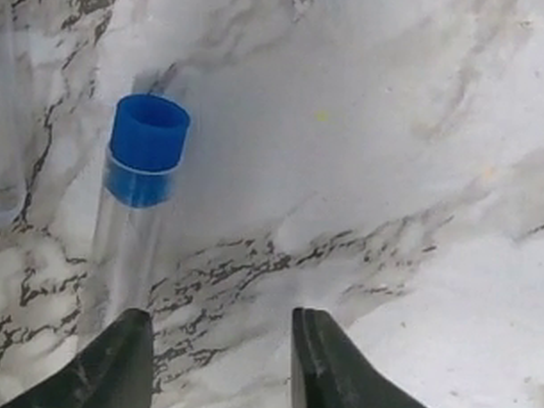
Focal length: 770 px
<question>Tell me: pixel [245, 376] or pixel [289, 47], which is nearer the camera?</question>
<answer>Pixel [289, 47].</answer>
<question>Pixel [396, 107] from pixel [302, 321], distance? Round it.</question>
<answer>4 centimeters.</answer>
<question>10 centimeters — is pixel [198, 138] closer than that to the camera? True or false?</question>
<answer>False.</answer>
<question>For pixel [252, 380] and pixel [396, 107], whose distance to the camera is larger?</question>
<answer>Pixel [252, 380].</answer>
<question>Depth comparison between pixel [302, 321] and pixel [18, 357]: which is farther?</question>
<answer>Pixel [18, 357].</answer>
